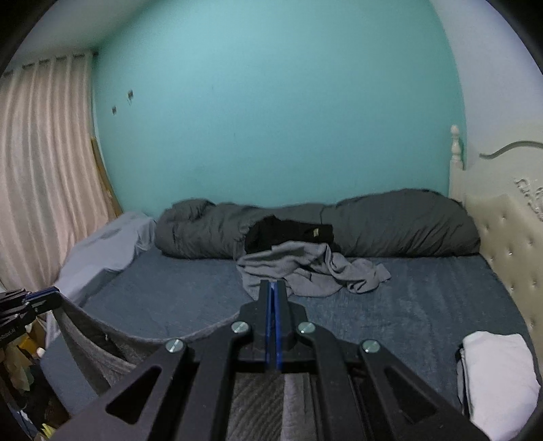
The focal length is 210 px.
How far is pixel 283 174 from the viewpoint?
3.918 feet

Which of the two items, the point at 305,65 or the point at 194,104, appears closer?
the point at 305,65

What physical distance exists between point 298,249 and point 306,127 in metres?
0.69

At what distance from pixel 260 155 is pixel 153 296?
0.97 m

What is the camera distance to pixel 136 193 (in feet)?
5.21

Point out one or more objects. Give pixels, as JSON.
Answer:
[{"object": "headboard", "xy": [509, 244]}]

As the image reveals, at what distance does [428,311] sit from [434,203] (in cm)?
54.2

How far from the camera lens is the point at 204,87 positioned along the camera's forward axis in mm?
1041

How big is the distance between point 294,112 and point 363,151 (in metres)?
0.44

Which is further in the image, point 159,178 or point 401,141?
point 159,178

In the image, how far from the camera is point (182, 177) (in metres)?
1.38

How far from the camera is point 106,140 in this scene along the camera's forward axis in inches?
55.95

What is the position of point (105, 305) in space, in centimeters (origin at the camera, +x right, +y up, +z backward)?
(-86.2, -38.2, -78.3)

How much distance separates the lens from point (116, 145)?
1410 millimetres

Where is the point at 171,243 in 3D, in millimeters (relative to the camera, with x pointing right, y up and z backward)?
(-562, -64, -1090)

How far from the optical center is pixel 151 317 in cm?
73.9

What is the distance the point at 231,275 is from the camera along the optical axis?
0.94m

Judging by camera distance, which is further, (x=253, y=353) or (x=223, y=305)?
(x=223, y=305)
